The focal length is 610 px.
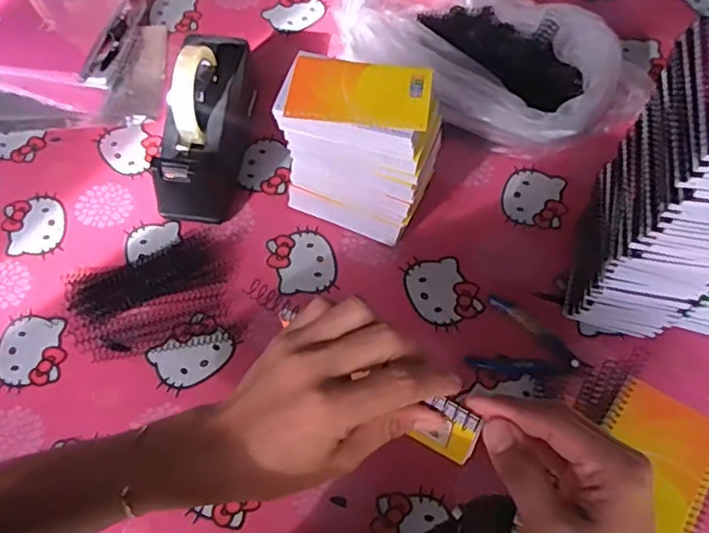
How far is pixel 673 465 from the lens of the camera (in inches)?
19.13

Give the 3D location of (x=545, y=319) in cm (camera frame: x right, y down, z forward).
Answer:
(20.0, 5.8, 64.9)

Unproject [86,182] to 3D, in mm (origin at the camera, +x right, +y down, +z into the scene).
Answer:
(-325, -99, 745)

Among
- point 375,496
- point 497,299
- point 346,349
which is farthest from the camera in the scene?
point 497,299

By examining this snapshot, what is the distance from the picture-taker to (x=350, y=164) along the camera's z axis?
603 mm

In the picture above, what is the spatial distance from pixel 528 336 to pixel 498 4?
0.479 meters

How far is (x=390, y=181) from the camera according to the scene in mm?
605

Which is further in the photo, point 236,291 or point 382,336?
point 236,291

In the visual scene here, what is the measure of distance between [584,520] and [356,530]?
1.023ft

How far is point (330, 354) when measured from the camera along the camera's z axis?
0.305 m

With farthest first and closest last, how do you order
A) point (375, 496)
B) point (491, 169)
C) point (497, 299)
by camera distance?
point (491, 169) > point (497, 299) > point (375, 496)

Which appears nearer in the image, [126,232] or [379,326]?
[379,326]

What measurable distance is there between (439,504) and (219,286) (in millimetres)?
324

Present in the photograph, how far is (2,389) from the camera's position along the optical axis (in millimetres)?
615

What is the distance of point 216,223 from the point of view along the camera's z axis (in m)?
0.707

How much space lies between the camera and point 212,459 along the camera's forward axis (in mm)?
311

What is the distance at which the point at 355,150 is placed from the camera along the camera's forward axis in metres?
0.576

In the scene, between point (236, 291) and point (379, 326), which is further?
point (236, 291)

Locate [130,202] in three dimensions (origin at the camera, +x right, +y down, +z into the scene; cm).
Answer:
(-26.7, -7.3, 73.2)

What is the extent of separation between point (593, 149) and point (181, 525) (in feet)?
2.028

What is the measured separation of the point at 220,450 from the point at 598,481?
18.7cm

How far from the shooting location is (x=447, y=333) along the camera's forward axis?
0.646 meters

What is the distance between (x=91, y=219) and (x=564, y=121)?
1.784 feet
